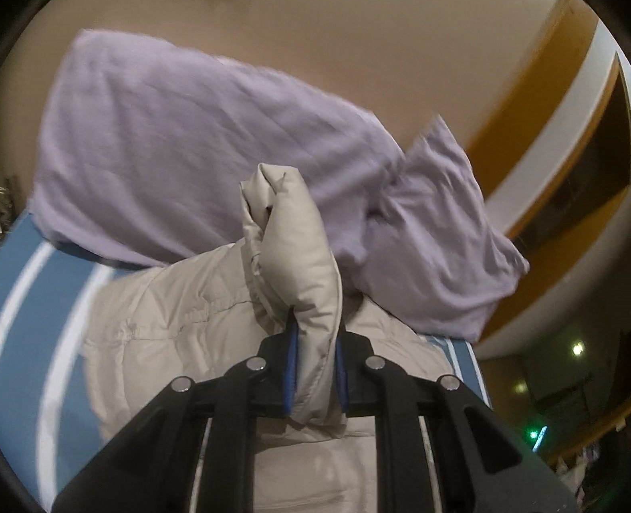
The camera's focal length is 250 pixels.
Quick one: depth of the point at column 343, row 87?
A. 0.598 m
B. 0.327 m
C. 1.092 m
B

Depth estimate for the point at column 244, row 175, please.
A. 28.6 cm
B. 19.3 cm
A

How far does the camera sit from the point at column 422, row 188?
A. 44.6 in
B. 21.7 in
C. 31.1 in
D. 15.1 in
D

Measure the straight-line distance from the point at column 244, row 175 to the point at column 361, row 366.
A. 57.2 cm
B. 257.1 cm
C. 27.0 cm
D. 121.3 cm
C

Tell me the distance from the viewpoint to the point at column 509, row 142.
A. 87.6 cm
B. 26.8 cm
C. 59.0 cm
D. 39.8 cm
D

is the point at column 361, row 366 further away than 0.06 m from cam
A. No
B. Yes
B

